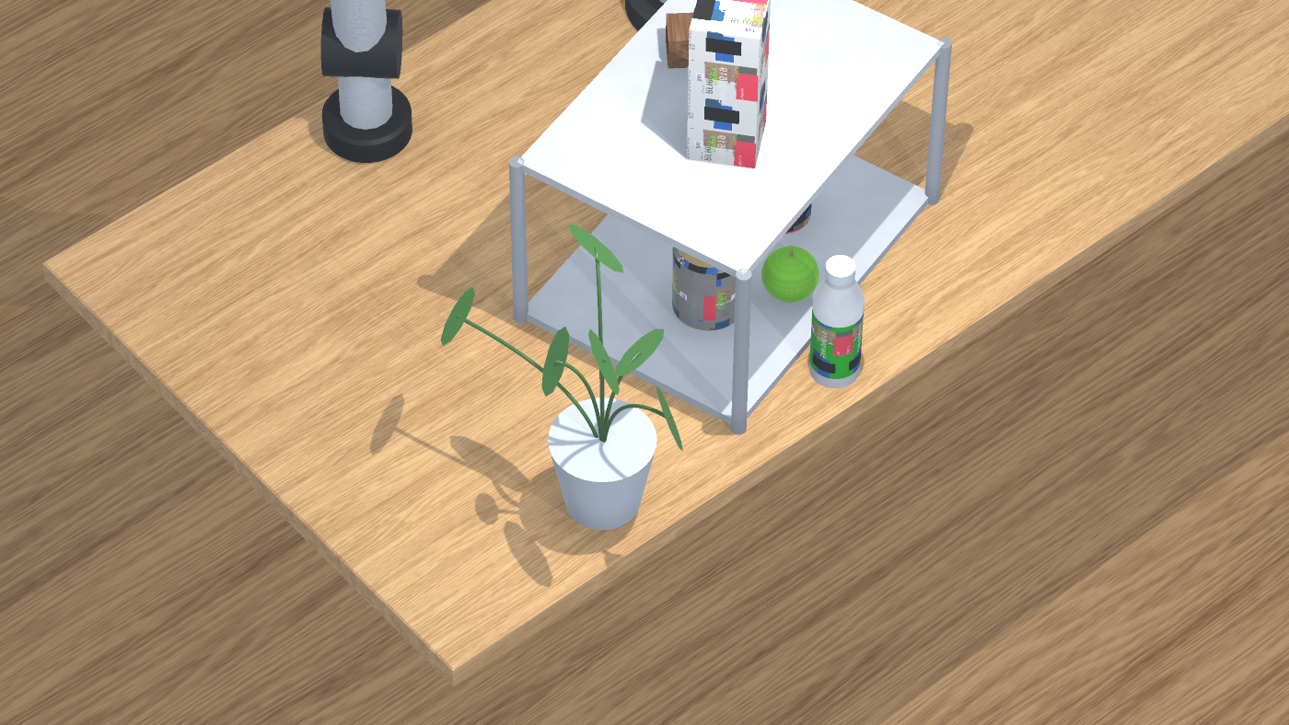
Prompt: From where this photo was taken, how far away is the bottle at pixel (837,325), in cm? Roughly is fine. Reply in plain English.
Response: Somewhere near 430 centimeters.

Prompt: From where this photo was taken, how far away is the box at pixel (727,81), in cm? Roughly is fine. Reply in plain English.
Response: Its depth is about 416 centimeters.

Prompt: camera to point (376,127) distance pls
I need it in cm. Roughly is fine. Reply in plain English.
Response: It's 456 centimeters away.

